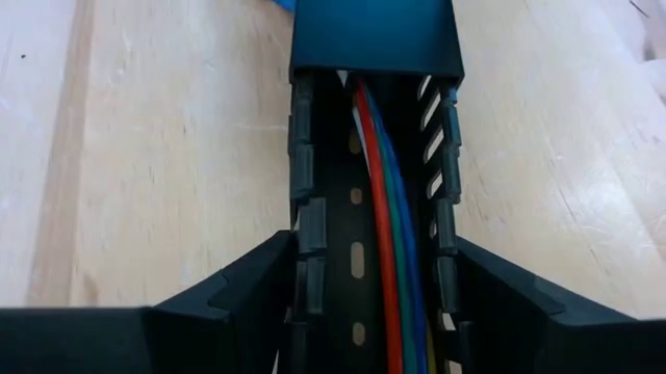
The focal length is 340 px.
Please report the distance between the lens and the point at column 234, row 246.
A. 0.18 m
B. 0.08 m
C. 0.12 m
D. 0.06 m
C
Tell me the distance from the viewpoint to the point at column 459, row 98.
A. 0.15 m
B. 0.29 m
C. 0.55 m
A
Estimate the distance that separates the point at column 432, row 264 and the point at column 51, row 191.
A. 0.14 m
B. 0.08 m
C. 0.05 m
A
